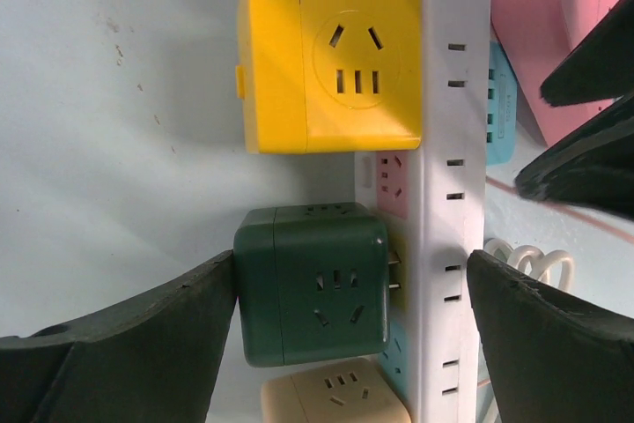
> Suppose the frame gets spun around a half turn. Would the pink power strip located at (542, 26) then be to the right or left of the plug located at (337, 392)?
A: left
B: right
A
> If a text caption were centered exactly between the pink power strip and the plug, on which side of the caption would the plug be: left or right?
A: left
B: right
A
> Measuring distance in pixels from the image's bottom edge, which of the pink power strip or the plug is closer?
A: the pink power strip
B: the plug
B
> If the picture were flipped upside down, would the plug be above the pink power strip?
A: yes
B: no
A
